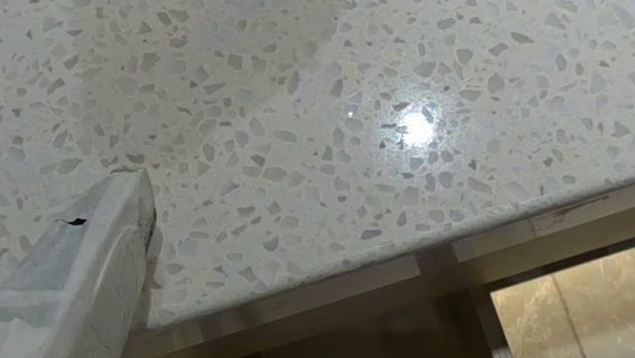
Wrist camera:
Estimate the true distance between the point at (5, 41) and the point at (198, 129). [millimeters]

58 millimeters

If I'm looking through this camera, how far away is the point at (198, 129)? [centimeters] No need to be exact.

16 centimeters

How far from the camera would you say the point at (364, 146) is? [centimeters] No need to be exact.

16 centimeters

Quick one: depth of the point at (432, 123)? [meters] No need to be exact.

0.16 meters

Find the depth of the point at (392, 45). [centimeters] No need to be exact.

16 centimeters

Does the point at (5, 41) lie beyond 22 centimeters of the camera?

Nope

